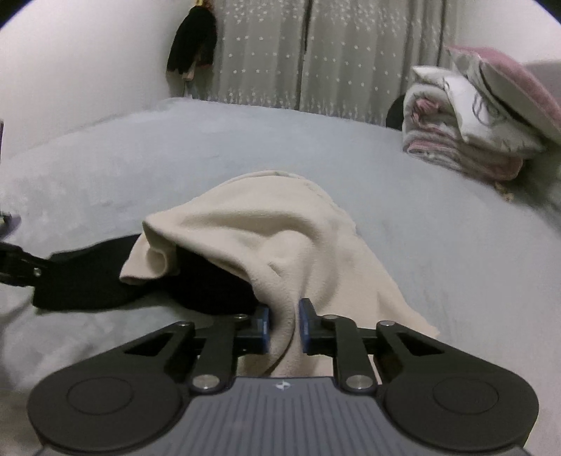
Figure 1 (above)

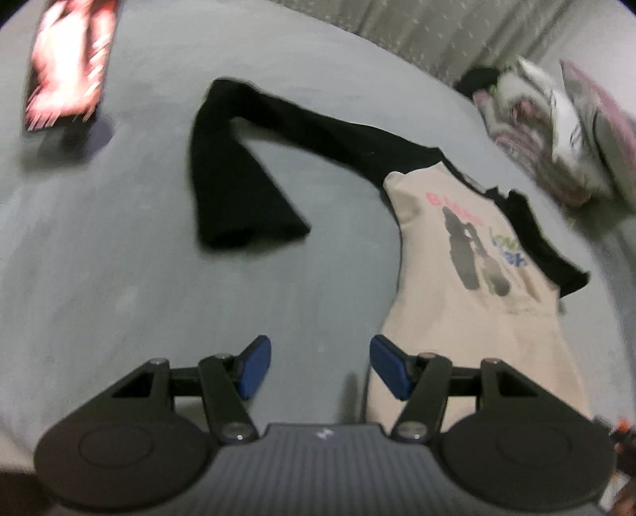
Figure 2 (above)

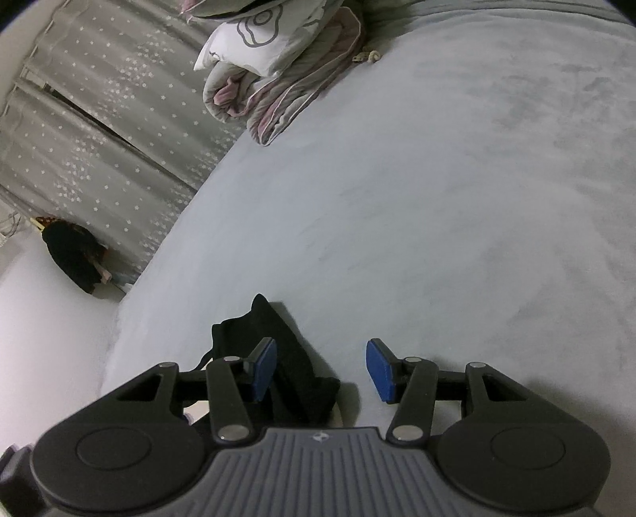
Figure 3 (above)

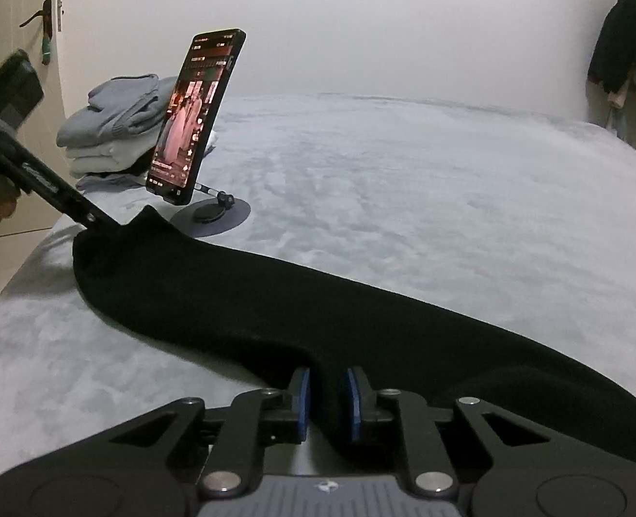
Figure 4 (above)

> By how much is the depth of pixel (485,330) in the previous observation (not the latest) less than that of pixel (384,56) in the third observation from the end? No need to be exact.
823 mm
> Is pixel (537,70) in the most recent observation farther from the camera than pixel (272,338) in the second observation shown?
yes
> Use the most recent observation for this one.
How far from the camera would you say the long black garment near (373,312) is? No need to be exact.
183 mm
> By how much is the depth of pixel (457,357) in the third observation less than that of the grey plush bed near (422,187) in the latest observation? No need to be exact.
237 mm
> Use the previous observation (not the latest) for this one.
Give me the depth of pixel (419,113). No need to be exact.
299 mm
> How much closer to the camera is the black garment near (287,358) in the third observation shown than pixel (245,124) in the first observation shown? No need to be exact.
614 mm
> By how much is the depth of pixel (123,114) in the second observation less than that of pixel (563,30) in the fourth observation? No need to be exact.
1253 mm
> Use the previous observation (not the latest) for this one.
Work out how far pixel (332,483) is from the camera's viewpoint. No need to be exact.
42 mm
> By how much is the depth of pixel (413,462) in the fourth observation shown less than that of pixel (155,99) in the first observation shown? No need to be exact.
2029 mm
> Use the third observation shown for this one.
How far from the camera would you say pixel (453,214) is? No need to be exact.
208 mm
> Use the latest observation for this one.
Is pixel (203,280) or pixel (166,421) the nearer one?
pixel (166,421)
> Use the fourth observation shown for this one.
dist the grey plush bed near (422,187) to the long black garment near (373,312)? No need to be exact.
256 mm
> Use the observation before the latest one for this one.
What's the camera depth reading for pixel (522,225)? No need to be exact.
159 mm
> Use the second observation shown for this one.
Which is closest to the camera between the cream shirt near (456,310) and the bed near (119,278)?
the bed
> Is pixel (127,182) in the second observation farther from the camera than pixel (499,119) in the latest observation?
no
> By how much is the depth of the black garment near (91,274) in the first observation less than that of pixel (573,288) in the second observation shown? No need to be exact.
162 mm
